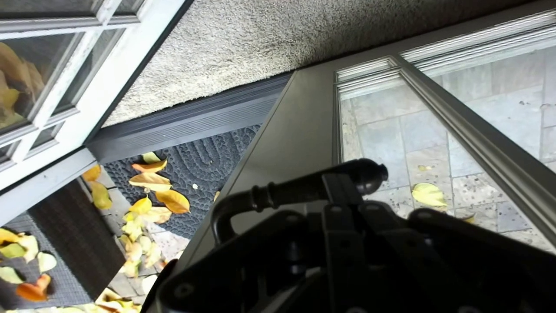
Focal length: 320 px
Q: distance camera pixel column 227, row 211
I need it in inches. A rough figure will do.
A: Depth: 8 in.
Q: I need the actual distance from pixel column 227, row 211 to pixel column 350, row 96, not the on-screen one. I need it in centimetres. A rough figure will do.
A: Just about 54 cm.
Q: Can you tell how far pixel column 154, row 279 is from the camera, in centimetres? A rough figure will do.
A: The camera is 194 cm from pixel column 154, row 279.
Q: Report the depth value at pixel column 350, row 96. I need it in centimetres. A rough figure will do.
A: The camera is 67 cm from pixel column 350, row 96.
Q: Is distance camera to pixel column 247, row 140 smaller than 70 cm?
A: no
